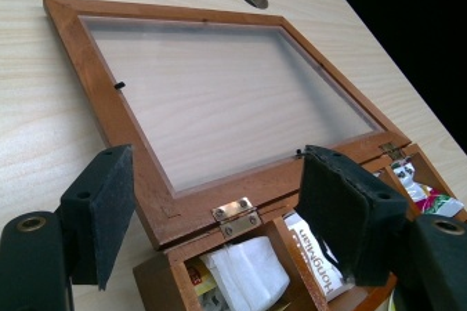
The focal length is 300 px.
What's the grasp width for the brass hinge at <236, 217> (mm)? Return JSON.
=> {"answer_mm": 15}
